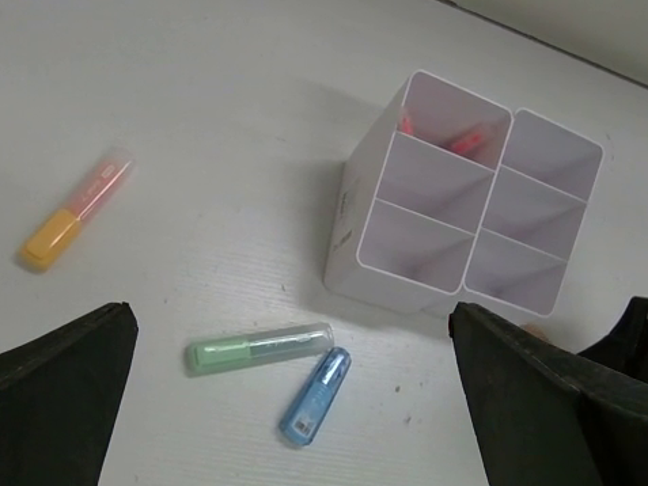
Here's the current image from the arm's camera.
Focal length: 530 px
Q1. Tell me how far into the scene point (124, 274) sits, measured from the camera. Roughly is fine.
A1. ~40 cm

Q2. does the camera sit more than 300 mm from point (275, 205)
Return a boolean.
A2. True

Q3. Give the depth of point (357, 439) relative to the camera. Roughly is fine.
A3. ~42 cm

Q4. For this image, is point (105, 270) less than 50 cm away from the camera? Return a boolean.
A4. True

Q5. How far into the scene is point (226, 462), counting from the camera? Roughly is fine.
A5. ~38 cm

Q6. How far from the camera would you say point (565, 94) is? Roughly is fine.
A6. ~70 cm

